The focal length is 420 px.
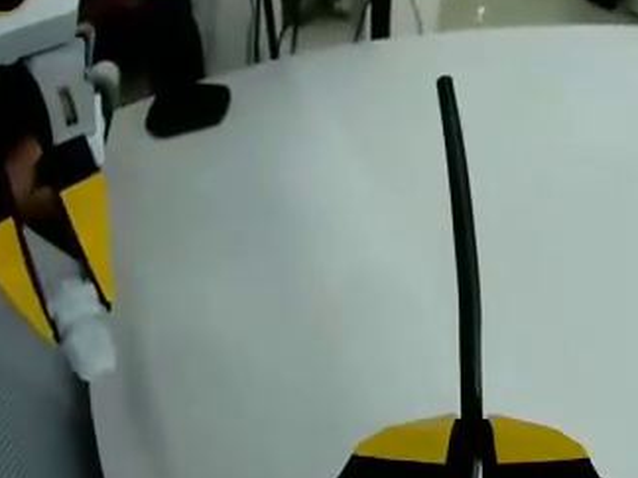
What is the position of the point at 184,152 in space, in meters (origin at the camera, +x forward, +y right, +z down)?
(0.393, -0.138, -0.081)

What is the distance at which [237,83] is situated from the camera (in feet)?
1.510

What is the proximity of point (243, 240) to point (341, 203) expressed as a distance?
83 millimetres

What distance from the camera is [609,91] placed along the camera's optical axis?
0.401 meters

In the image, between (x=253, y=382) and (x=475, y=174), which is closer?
(x=253, y=382)

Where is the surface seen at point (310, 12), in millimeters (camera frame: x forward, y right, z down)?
(2217, -133, -1311)

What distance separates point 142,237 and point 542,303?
1.041 feet

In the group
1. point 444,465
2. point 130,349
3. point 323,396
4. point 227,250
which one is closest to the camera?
point 444,465

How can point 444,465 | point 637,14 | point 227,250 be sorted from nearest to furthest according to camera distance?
point 444,465 < point 227,250 < point 637,14

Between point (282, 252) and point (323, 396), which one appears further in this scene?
point (282, 252)

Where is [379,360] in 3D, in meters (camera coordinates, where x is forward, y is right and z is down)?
(0.248, 0.034, 0.075)

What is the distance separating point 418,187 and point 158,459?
0.927 feet

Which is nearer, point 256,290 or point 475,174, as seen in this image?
point 256,290

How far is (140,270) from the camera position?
314 millimetres

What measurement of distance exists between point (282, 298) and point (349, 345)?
0.189 ft

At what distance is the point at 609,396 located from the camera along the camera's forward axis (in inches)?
7.99

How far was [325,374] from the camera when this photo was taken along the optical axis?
248 mm

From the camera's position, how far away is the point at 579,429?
0.643 ft

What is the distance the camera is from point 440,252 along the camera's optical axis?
0.953 ft

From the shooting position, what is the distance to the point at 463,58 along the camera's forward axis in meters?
0.456

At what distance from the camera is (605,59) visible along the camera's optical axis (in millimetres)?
453

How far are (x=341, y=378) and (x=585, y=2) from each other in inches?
141.42

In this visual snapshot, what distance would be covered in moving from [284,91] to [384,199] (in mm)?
194
